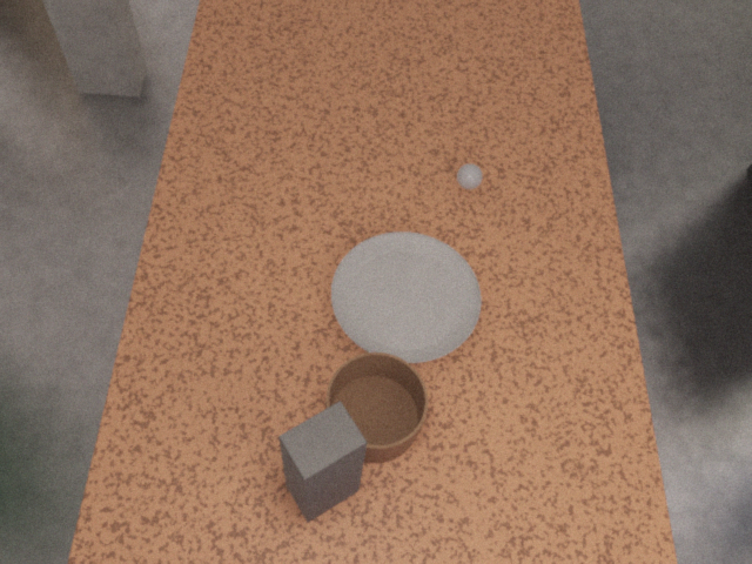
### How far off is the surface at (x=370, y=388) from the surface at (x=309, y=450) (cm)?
26 centimetres

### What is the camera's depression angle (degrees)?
59°

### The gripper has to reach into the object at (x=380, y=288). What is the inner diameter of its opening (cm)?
22 centimetres

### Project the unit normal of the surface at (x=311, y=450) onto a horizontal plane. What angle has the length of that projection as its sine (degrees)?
0°

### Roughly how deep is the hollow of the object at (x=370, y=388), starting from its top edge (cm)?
7 centimetres

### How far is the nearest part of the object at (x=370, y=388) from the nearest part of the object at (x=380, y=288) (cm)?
2 centimetres

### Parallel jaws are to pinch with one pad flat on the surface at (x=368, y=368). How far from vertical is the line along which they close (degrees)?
88°

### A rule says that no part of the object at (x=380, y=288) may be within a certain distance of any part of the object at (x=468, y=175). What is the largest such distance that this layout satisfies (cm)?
12 centimetres

